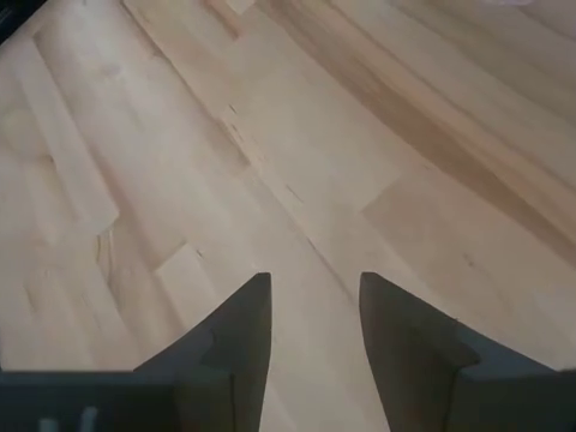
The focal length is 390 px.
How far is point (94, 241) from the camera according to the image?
403mm

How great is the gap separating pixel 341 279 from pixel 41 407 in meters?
0.282

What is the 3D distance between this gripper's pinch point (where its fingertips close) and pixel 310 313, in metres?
0.206

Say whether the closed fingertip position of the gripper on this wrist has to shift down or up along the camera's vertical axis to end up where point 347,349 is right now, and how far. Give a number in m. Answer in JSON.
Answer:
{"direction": "down", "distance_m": 0.080}

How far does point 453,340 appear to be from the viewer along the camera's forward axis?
0.068 meters

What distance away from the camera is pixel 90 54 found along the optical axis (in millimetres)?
503

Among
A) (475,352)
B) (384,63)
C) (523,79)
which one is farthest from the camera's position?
(384,63)

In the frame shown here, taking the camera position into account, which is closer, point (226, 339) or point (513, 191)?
point (226, 339)

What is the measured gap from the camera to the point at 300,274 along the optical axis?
0.319m

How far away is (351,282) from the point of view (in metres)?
0.303

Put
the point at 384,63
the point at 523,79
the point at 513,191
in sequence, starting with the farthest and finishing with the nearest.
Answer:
the point at 384,63
the point at 523,79
the point at 513,191

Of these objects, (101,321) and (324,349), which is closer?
(324,349)

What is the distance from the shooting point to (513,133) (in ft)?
0.982

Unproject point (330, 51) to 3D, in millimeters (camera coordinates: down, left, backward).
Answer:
(-159, -41, -378)

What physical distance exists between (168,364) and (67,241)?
419mm

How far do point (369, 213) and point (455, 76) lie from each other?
13.8cm

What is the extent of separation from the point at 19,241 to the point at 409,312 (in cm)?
49.2

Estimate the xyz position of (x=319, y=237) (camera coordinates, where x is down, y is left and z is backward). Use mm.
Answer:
(17, -26, -323)

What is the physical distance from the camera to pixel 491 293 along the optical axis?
27.2 cm

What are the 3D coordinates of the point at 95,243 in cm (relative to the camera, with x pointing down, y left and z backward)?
(2.8, 20.1, -40.1)

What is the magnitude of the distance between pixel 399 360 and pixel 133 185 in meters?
0.382

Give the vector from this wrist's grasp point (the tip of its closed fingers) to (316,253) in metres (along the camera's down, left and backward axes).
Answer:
(0.012, -0.014, -0.210)

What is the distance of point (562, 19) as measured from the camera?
1.034 feet

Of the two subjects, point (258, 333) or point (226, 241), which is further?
point (226, 241)

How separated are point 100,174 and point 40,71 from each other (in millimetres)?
228

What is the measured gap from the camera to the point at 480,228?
28.5 centimetres

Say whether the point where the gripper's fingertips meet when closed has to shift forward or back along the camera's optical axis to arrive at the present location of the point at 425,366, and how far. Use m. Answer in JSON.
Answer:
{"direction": "back", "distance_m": 0.040}
